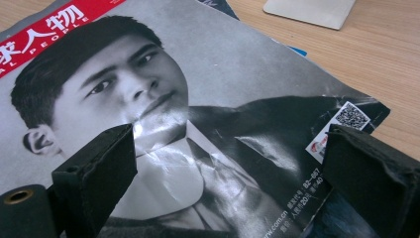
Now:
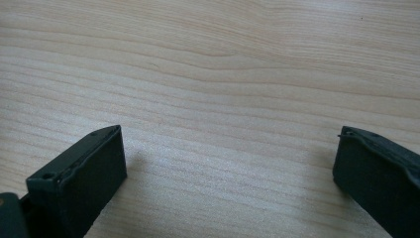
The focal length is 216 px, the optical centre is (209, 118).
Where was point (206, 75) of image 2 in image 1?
out of view
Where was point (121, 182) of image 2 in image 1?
on the gripper
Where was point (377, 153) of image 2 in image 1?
on the gripper
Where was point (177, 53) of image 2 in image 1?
out of view
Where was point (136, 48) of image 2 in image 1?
out of view
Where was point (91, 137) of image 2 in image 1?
on the gripper
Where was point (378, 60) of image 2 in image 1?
out of view
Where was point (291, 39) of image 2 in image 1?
out of view
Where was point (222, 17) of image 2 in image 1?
out of view
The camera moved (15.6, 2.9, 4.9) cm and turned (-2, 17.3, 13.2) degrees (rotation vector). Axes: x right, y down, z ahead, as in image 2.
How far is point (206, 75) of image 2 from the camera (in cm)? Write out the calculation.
In image 1: out of view, so can't triangulate
Depth by eye ~ 11.9 cm
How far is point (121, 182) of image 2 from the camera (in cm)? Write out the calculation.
In image 1: it moves with the camera, so can't triangulate
Depth by eye ~ 8.9 cm
